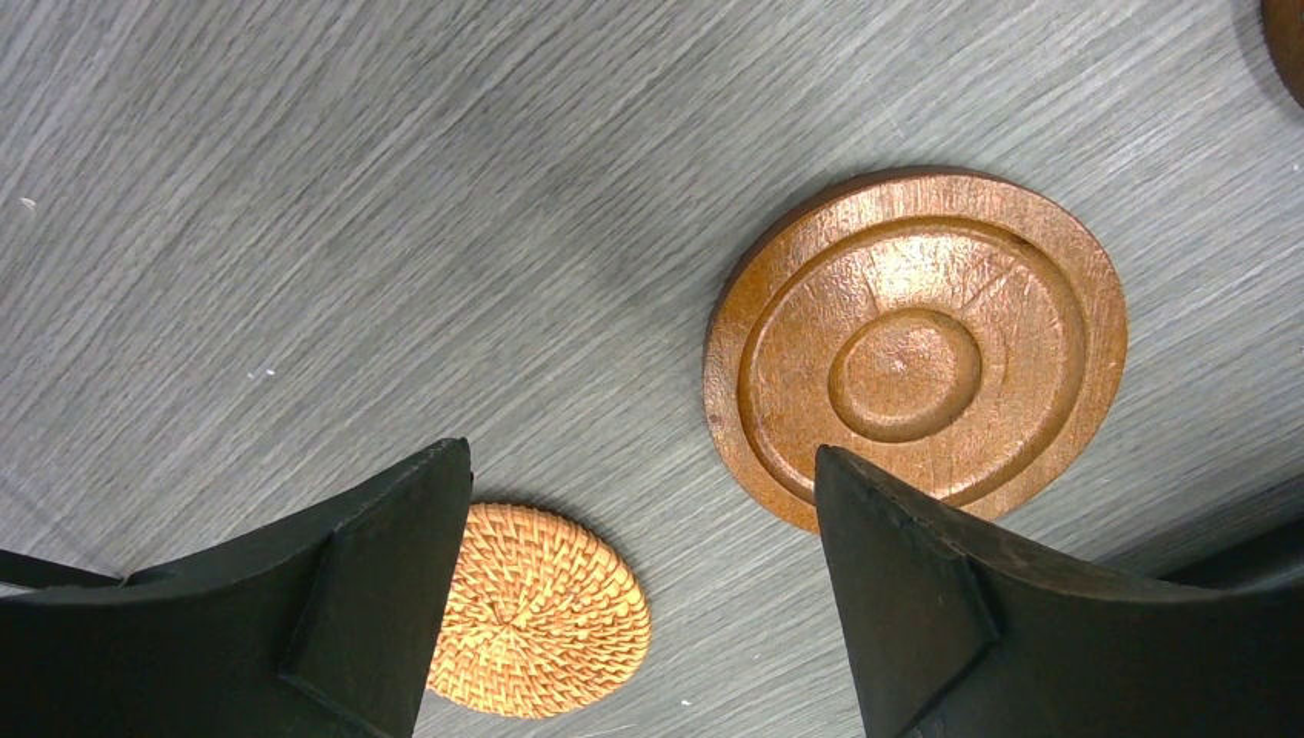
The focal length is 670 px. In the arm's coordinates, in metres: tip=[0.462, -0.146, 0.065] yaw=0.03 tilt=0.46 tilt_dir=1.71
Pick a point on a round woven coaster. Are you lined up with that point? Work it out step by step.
Round woven coaster: pixel (545, 631)
Spot straight below the gripper: (650, 374)
Error right in the image: about -0.036 m
Error up in the image: about -0.098 m
Image right, in the arm's axes = (cos(yaw), sin(yaw)) = (cos(0.03), sin(0.03)) = (1.000, 0.030)
Image up, in the arm's axes = (-sin(yaw), cos(yaw)) = (-0.030, 1.000)
Move = error right * image right + error up * image up = -0.036 * (1.000, 0.030) + (-0.098) * (-0.030, 1.000) = (-0.033, -0.099) m
Target = tip + move = (0.462, -0.146) + (-0.033, -0.099) = (0.429, -0.245) m
Distance to move = sqrt((-0.033)^2 + (-0.099)^2) = 0.104 m
Lined up (within 0.02 m)? 0.104 >= 0.02, so no
